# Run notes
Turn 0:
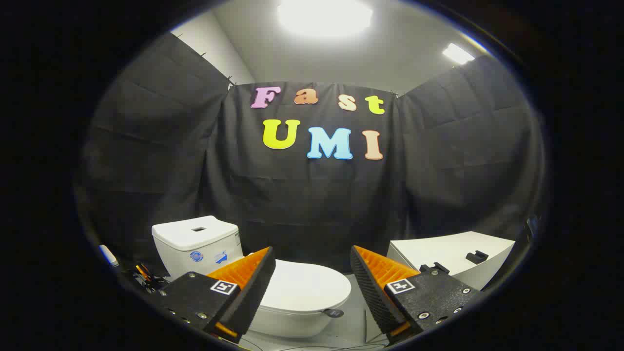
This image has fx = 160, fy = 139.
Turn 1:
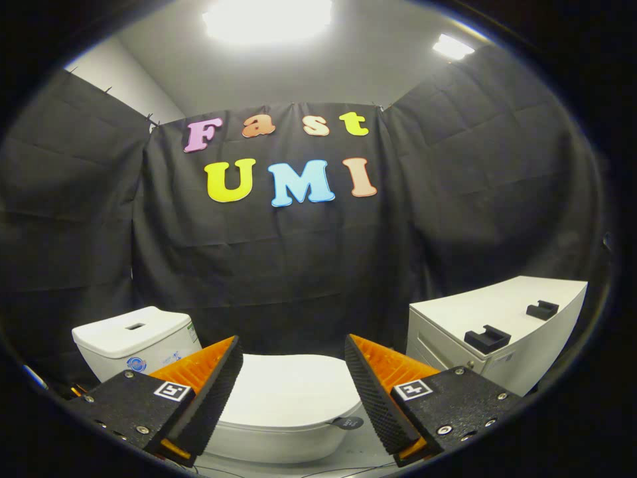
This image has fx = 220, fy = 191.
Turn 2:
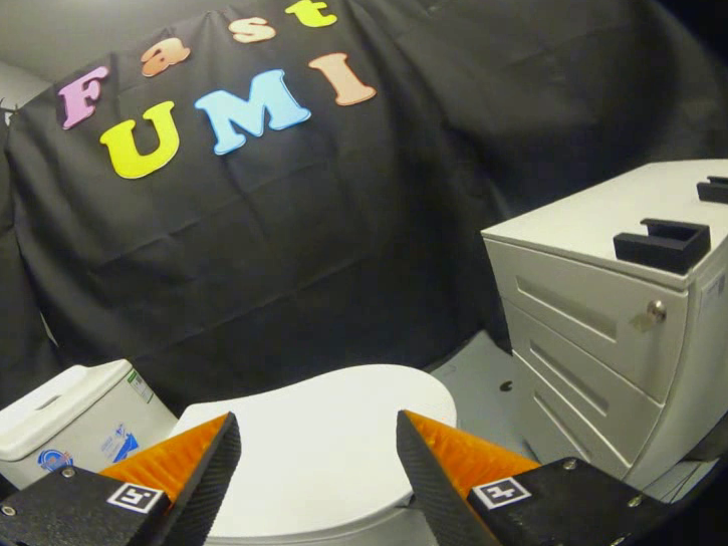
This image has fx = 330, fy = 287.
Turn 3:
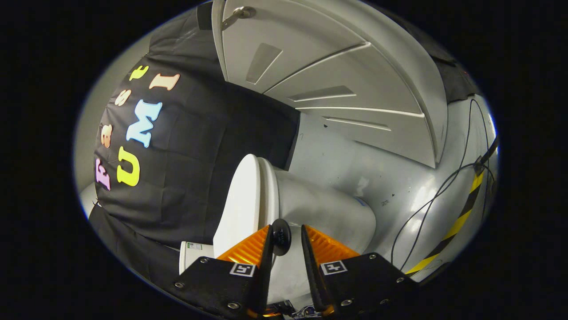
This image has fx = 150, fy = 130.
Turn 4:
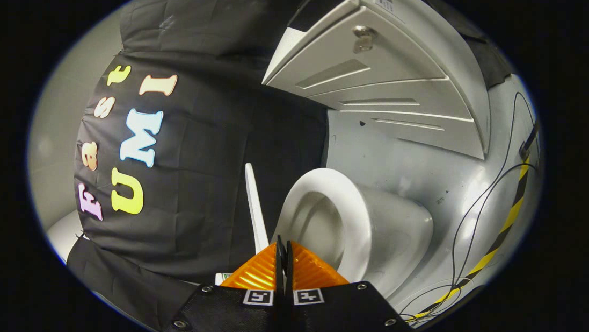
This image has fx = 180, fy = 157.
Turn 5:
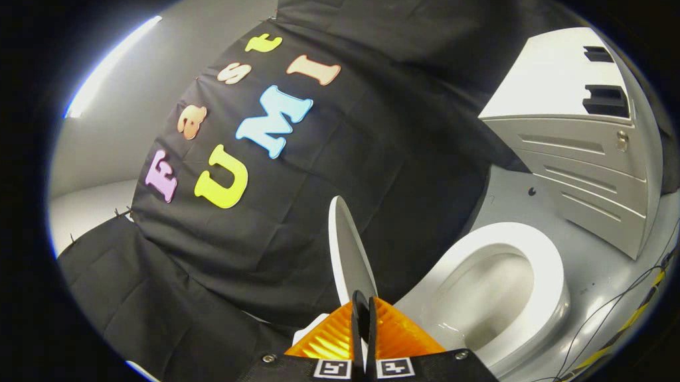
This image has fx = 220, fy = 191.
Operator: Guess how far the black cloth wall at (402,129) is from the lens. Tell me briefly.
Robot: 101.8 centimetres from the camera.
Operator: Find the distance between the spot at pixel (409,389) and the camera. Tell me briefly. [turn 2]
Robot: Close to 40.1 centimetres.
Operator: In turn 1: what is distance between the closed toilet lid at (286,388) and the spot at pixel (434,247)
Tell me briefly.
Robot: About 101.1 centimetres.
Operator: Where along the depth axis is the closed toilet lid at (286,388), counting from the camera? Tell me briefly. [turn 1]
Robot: 37.0 centimetres from the camera.
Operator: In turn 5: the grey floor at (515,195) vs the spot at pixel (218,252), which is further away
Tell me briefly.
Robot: Probably the spot at pixel (218,252).
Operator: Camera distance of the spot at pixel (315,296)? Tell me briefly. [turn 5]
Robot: Around 102.3 centimetres.
